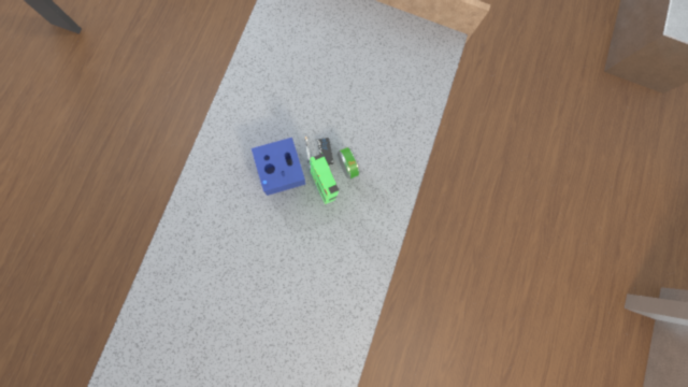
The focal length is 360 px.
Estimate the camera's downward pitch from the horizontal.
approx. 80°

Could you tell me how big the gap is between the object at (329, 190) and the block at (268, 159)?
approx. 2.3 centimetres

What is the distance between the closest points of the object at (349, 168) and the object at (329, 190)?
approx. 5.3 centimetres

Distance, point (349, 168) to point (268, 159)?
approx. 22.1 centimetres

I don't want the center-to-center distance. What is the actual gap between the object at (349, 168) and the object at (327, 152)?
approx. 1.4 centimetres

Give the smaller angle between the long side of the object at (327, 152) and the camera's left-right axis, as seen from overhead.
approx. 79°

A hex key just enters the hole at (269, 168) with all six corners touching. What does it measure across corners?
approx. 2.9 centimetres

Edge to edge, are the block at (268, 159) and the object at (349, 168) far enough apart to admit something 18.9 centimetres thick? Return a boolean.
false

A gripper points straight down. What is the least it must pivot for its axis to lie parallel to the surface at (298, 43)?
approx. 90°

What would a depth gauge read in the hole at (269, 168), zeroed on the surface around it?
approx. 3.9 centimetres

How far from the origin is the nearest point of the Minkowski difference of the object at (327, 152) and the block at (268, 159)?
approx. 6.0 centimetres

